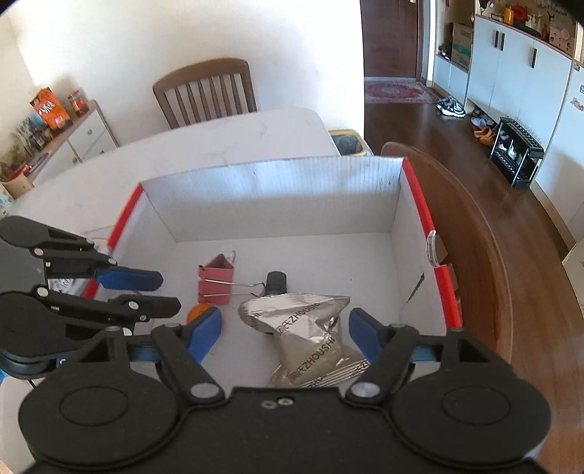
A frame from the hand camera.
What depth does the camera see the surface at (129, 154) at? Depth: 560 mm.
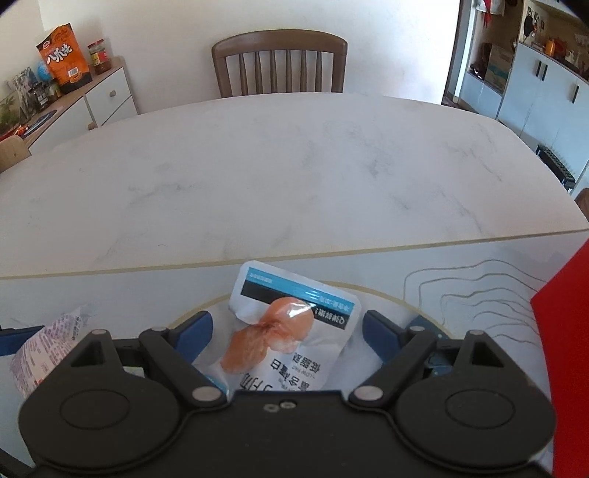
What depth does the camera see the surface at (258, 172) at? Depth: 254 mm.
